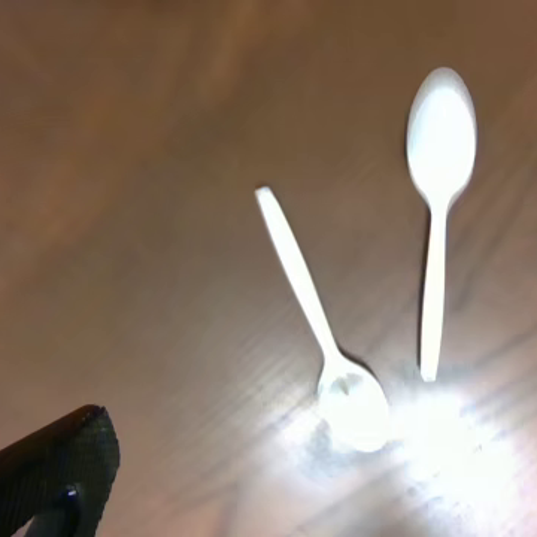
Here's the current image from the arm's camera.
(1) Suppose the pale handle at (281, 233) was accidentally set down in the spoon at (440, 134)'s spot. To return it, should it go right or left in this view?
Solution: left
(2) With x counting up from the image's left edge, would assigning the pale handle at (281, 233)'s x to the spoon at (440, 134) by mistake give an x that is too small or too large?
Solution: too small
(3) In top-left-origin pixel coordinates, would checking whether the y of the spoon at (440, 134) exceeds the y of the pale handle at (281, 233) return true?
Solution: no
